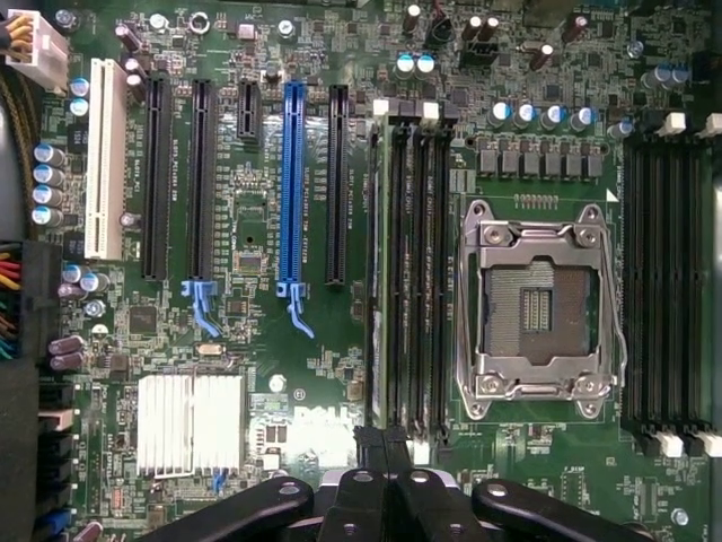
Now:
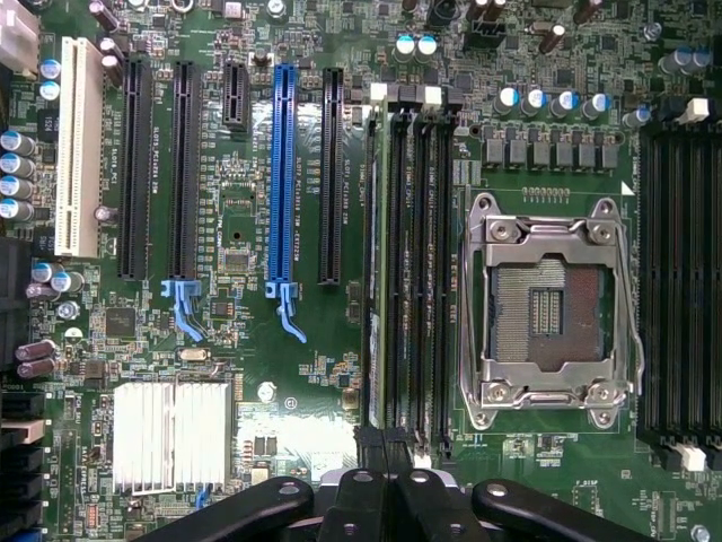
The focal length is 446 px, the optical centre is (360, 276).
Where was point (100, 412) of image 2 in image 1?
[124, 402]
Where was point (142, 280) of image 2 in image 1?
[163, 280]
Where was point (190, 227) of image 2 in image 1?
[206, 232]
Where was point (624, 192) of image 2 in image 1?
[609, 199]
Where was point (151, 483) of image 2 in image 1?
[172, 468]
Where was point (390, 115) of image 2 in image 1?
[391, 128]
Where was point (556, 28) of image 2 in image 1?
[545, 48]
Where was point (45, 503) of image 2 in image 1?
[74, 485]
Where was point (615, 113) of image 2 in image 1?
[600, 125]
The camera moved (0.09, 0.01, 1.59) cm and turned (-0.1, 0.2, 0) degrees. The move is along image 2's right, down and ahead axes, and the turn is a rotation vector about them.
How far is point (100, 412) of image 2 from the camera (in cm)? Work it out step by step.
In image 1: (124, 402)
Lens distortion: small
With the camera's turn undone = (124, 402) rotated by (0.1, -0.2, 0) degrees = (122, 401)
Parallax in x = 122 - 100 = 22 px
Pixels from centre = 122 - 360 = -238 px
Depth = (focal length * move right - pixels from centre * move ahead) / parallax = (446 * 0.09 - (-238) * 1.59) / 22 = (40.14 - (-378.42)) / 22 = 418.56 / 22 = 19.0 cm
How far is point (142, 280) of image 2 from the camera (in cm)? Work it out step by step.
In image 1: (163, 280)
Lens distortion: small
With the camera's turn undone = (163, 280) rotated by (0.1, -0.2, 0) degrees = (161, 279)
Parallax in x = 161 - 142 = 19 px
Pixels from centre = 161 - 360 = -199 px
Depth = (focal length * move right - pixels from centre * move ahead) / parallax = (446 * 0.09 - (-199) * 1.59) / 19 = (40.14 - (-316.41)) / 19 = 356.55 / 19 = 18.8 cm
